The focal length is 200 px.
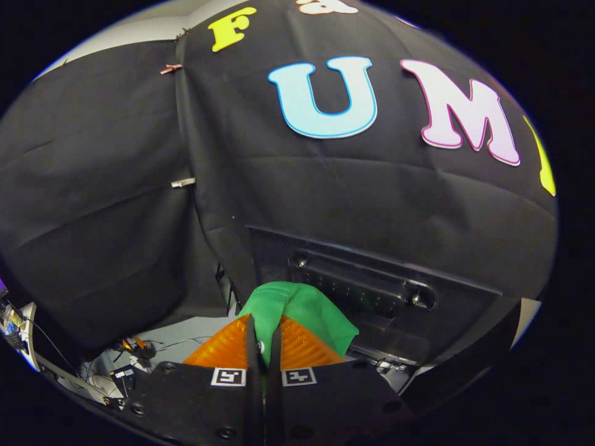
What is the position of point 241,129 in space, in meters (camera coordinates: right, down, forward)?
(-0.183, -0.379, 0.623)

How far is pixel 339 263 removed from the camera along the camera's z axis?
0.22 meters

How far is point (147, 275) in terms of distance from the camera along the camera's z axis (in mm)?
740

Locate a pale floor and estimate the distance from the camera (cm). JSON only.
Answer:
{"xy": [187, 328], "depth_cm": 99.3}

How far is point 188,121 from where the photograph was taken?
0.67 metres

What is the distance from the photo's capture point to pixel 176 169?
0.74 metres

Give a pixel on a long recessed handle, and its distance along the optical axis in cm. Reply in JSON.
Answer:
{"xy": [361, 285], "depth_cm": 19.1}

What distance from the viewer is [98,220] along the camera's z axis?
1.684 ft

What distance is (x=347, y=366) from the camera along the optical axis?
0.206ft

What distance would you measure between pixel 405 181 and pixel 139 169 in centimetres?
93.9

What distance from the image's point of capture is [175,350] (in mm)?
823

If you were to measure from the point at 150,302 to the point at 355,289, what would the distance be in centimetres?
107.6

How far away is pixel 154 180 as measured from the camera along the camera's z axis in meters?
0.68

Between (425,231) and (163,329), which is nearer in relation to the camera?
(425,231)

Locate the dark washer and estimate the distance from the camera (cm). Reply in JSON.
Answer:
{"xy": [392, 291], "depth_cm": 17.4}

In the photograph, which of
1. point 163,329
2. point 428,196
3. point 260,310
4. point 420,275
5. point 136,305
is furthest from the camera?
point 163,329

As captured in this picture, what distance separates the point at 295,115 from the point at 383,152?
276 mm

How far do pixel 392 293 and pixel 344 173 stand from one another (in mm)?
445

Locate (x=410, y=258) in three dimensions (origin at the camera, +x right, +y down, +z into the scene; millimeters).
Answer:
(348, 117, 541)

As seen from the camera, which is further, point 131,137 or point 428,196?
point 131,137
